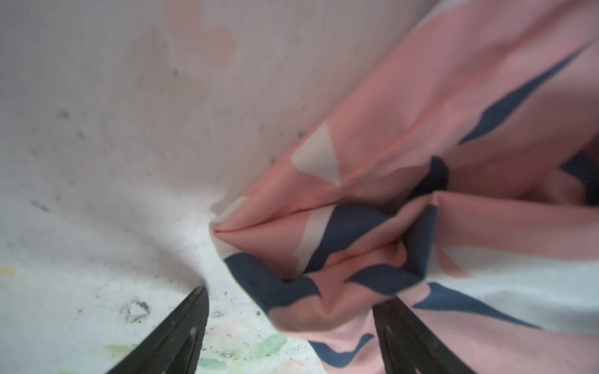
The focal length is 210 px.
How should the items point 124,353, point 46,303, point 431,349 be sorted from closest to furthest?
point 431,349 → point 46,303 → point 124,353

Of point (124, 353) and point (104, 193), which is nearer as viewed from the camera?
point (104, 193)

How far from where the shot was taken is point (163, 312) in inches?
4.04

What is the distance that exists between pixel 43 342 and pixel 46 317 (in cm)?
2.3

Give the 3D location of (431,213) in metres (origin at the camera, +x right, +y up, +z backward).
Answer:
(0.042, -0.009, -0.063)

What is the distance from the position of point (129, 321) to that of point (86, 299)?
0.022 m

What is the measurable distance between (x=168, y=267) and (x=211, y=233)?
3.1 centimetres

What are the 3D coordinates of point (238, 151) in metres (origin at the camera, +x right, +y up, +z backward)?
(-0.017, 0.008, -0.066)

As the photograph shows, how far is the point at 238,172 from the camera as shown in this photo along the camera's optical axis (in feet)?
0.227

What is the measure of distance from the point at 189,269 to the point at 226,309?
0.033m

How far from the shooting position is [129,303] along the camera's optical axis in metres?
0.096

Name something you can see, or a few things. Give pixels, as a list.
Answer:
- pink cloth (323, 259)

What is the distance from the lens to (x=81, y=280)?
0.085 meters

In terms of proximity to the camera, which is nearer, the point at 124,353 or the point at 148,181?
the point at 148,181

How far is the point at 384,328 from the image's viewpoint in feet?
0.282

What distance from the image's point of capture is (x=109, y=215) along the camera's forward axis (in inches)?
2.81

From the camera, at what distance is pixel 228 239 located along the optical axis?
0.068 m

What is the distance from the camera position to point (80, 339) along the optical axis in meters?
0.105
